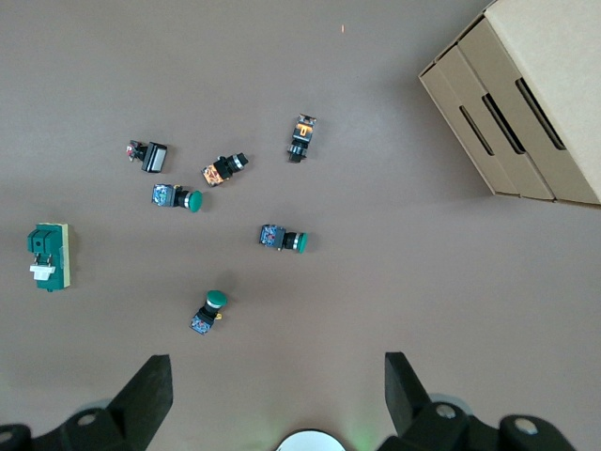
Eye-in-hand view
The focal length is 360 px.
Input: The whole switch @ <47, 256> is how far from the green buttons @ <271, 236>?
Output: I get 0.403m.
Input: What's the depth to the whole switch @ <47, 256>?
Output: 0.641m.
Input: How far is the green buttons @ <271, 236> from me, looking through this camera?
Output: Around 0.626m.
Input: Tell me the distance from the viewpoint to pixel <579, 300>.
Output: Maybe 0.647m.
